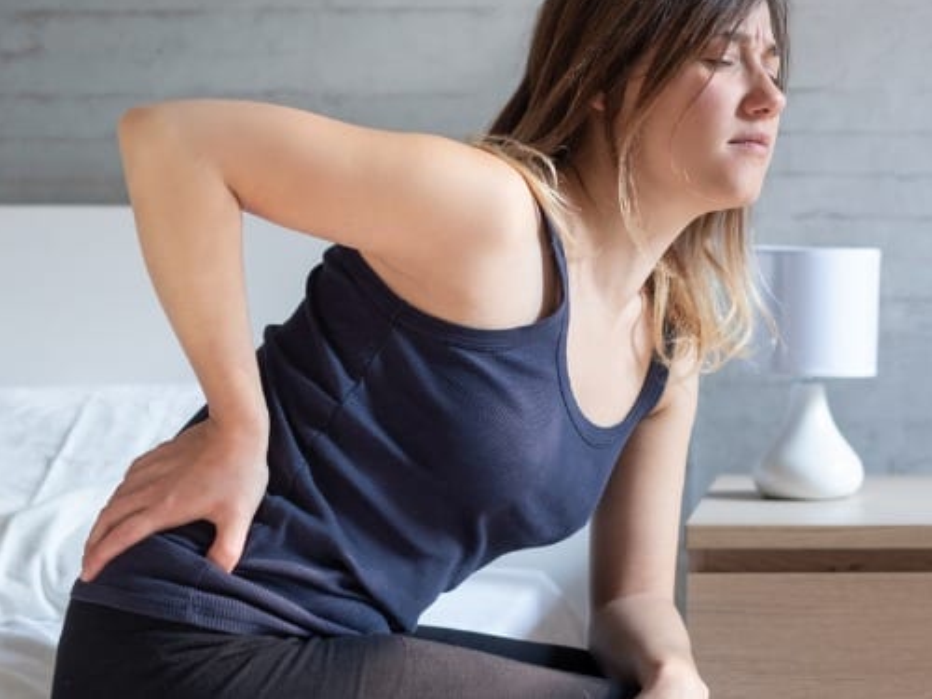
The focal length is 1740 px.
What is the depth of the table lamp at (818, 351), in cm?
273.4
